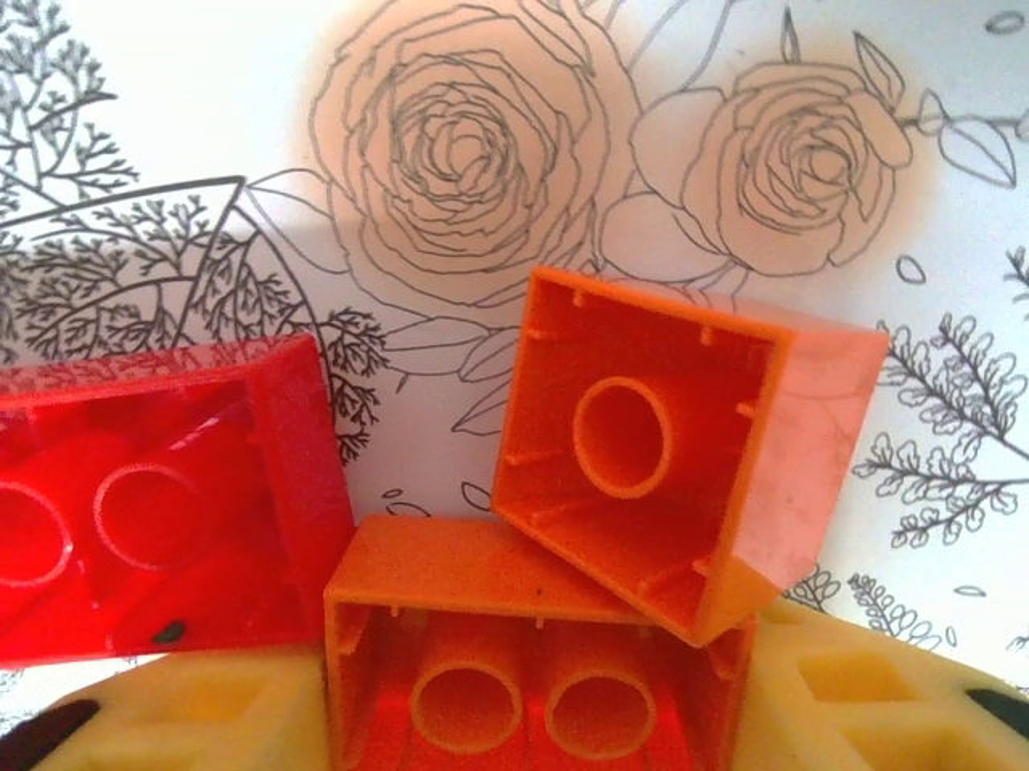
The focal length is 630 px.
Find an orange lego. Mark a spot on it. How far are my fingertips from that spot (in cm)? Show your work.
Where the fingertips would meet: at (527, 623), depth: about 9.3 cm
Orange lego: at (476, 654), depth: about 7.3 cm
Ahead = object depth - fingertip depth = 7.3 - 9.3 = -2.0 cm
Right of the fingertips: about -0.6 cm
Down from the fingertips: about -0.4 cm
Straight-line distance = sqrt(ahead^2 + right^2 + down^2) = sqrt((-2.0)^2 + (-0.6)^2 + (-0.4)^2) = 2.1 cm
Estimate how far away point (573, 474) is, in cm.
8.4
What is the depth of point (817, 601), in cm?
9.4
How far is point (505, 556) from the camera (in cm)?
8.0
